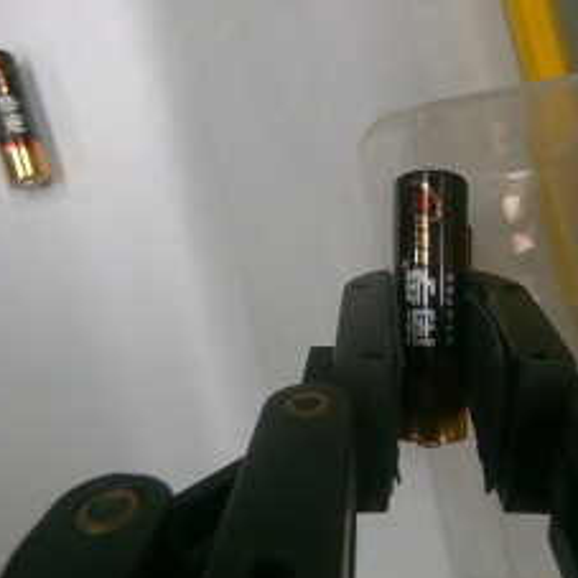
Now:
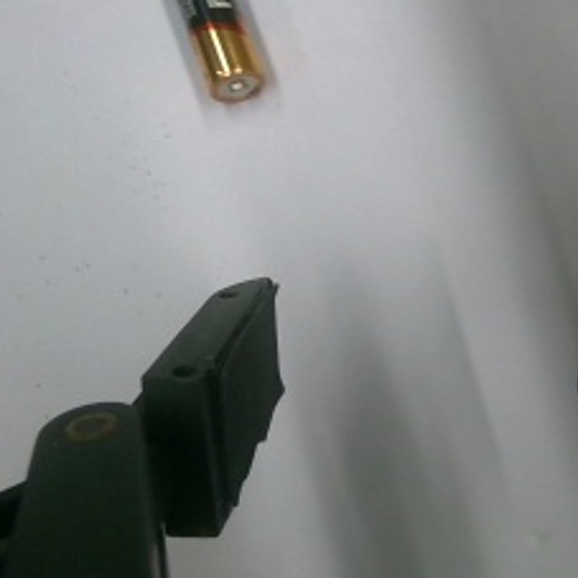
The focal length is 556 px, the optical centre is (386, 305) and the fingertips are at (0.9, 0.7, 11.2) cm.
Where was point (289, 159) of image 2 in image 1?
[70, 229]
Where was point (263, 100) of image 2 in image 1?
[53, 187]
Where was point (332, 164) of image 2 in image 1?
[100, 234]
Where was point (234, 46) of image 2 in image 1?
[28, 158]
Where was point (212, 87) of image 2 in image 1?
[13, 182]
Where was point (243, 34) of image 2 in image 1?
[34, 149]
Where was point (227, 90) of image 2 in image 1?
[24, 184]
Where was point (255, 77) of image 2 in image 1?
[43, 177]
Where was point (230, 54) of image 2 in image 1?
[25, 164]
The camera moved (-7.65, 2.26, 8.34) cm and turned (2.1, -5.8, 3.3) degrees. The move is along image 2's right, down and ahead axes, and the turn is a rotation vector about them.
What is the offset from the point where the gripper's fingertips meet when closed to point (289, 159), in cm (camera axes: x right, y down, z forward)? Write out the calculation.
Match in image 1: (70, 229)
Lens distortion: small
Without the rotation = (70, 229) rotated by (-2.1, 5.8, -3.3) degrees = (139, 269)
Disparity in x = 139 - 289 = -150 px
Pixels from centre = 139 - 386 = -247 px
Depth = (focal length * move right - pixels from centre * move ahead) / disparity = (556 * (-7.65) - (-247) * 8.34) / (-150) = (-4253.4 - (-2059.98)) / (-150) = -2193.42 / (-150) = 14.6 cm
Right of the camera = (x - centre x) * depth / focal length = (289 - 386) * 14.6 / 556 = -2.5 cm
Down from the camera = (y - centre y) * depth / focal length = (159 - 305) * 14.6 / 556 = -3.8 cm
Offset = (right, down, depth) - fingertips = (-2.5, -3.8, 14.6) - (0.9, 0.7, 11.2) = (-3.4, -4.5, 3.4) cm
Between the fingers? no
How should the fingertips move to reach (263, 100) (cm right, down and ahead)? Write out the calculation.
Match in image 1: (53, 187)
Lens distortion: small
Without the rotation = (53, 187) rotated by (-2.1, 5.8, -3.3) degrees = (122, 230)
Disparity in x = 122 - 263 = -141 px
Pixels from centre = 122 - 386 = -264 px
Depth = (focal length * move right - pixels from centre * move ahead) / disparity = (556 * (-7.65) - (-264) * 8.34) / (-141) = (-4253.4 - (-2201.76)) / (-141) = -2051.64 / (-141) = 14.6 cm
Right of the camera = (x - centre x) * depth / focal length = (263 - 386) * 14.6 / 556 = -3.2 cm
Down from the camera = (y - centre y) * depth / focal length = (100 - 305) * 14.6 / 556 = -5.4 cm
Offset = (right, down, depth) - fingertips = (-3.2, -5.4, 14.6) - (0.9, 0.7, 11.2) = (-4.1, -6.1, 3.4) cm
Between the fingers? no
